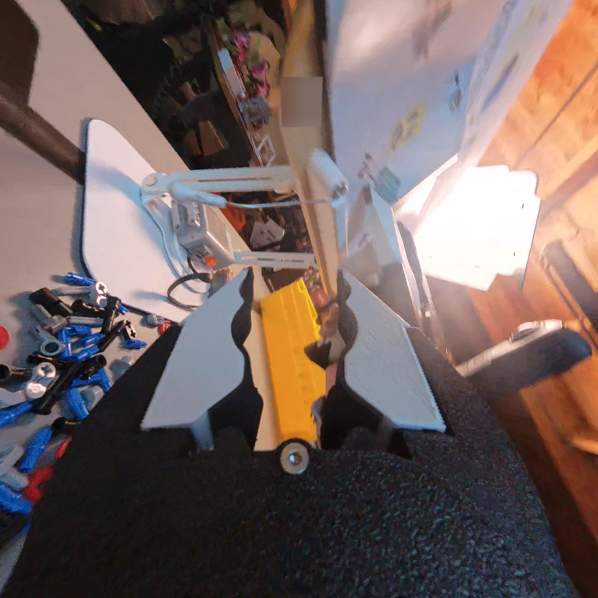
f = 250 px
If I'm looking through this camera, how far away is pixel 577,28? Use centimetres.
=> 208.5 centimetres from the camera.
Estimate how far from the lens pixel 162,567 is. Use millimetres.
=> Around 39 millimetres.
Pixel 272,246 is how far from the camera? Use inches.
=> The camera is 131.7 inches from pixel 272,246.
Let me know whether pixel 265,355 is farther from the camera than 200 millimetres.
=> Yes
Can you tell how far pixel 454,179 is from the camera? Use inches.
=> Looks like 13.3 inches.
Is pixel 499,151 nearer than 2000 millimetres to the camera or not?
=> No
